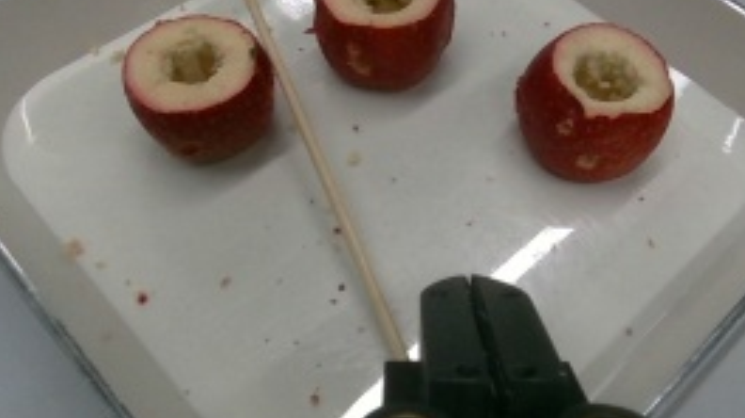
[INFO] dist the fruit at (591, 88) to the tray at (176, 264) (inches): 3.5
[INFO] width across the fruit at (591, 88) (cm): 3.1
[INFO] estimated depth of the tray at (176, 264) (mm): 120
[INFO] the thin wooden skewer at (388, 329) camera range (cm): 11.5
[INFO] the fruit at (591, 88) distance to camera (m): 0.122
